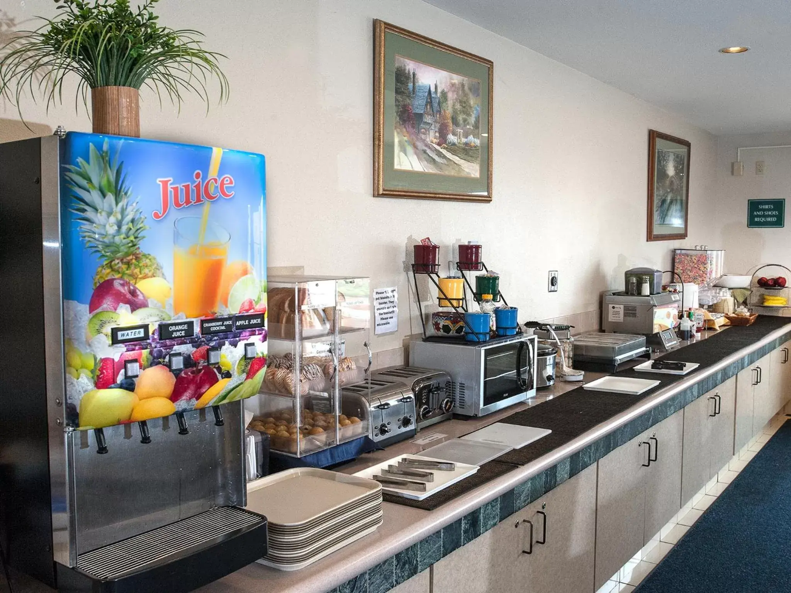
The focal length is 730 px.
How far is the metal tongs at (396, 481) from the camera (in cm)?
180.7
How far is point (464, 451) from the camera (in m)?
2.129
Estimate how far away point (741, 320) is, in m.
5.242
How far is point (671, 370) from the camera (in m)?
3.436
